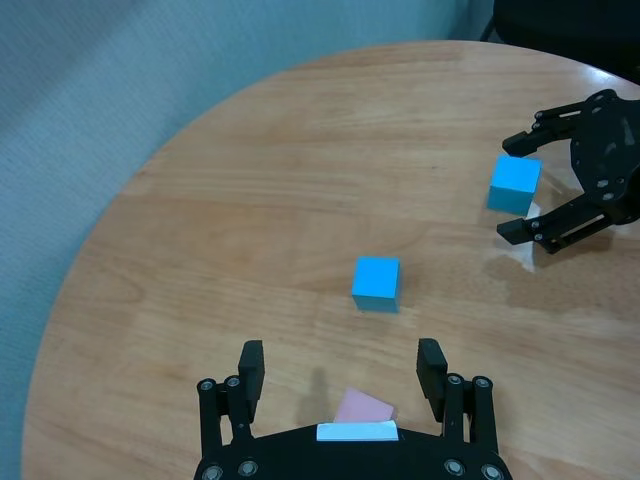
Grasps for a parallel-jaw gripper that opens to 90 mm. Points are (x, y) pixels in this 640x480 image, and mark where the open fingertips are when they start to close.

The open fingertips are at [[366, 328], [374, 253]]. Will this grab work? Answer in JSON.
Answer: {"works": true}

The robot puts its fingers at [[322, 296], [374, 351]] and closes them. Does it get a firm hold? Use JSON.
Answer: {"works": false, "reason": "misses"}

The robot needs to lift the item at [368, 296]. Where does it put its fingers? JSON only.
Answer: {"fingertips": [[345, 287], [415, 292]]}

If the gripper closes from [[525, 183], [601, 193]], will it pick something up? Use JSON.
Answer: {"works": false, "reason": "finger_hits_object"}

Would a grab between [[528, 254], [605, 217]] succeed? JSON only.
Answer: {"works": false, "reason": "misses"}

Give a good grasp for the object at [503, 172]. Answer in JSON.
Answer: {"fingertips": [[476, 186], [549, 198]]}

